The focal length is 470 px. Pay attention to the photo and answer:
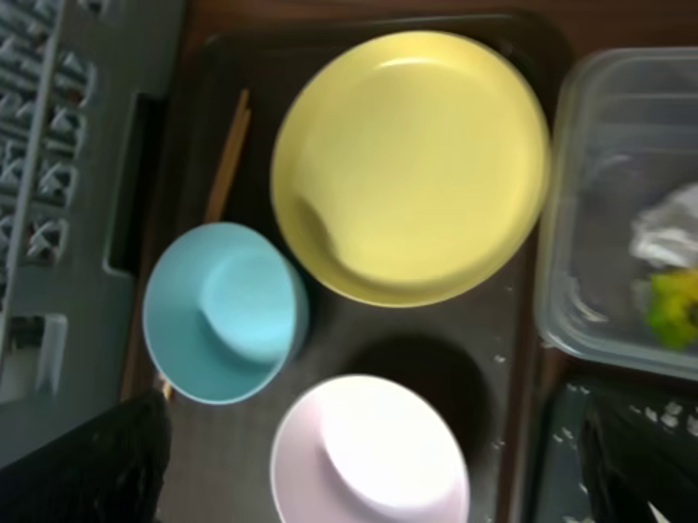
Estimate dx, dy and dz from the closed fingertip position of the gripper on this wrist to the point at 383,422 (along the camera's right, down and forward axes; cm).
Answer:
(1.9, 7.3, 22.0)

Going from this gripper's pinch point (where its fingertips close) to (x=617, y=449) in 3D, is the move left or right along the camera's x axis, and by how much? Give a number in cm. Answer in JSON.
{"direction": "right", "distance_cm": 4.3}

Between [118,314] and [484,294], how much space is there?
290mm

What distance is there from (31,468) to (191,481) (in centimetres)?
34.1

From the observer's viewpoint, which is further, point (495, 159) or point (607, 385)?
point (495, 159)

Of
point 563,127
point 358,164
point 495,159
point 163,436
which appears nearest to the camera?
point 163,436

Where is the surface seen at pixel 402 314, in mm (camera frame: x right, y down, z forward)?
(36, 36, 319)

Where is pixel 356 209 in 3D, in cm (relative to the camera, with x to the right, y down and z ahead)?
(0.6, -3.7, 33.6)

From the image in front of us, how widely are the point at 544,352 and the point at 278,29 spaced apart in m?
0.311

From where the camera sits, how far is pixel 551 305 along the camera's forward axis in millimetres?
280

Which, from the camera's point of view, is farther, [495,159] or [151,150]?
[151,150]

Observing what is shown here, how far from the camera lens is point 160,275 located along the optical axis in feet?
1.107

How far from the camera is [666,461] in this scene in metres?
0.066

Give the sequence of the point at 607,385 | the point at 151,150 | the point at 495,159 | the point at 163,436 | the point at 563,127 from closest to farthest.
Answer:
the point at 163,436
the point at 563,127
the point at 607,385
the point at 495,159
the point at 151,150

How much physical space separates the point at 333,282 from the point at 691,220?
211 mm

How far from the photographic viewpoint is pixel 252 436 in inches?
13.78

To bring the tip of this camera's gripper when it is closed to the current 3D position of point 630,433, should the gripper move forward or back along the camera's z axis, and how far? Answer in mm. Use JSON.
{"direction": "back", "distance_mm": 19}

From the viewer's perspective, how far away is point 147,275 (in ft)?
1.307

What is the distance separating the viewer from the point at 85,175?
14.02 inches

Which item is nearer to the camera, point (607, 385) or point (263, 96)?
point (607, 385)

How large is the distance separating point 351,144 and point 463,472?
225mm

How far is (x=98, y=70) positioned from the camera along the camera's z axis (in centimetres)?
35.3

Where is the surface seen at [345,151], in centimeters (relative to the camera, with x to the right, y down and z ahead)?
(-0.2, -7.9, 34.1)

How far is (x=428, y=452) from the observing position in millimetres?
302

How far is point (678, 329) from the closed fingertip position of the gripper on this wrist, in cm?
21.1

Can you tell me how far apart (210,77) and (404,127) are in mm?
178

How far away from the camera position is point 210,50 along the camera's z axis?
39.6 centimetres
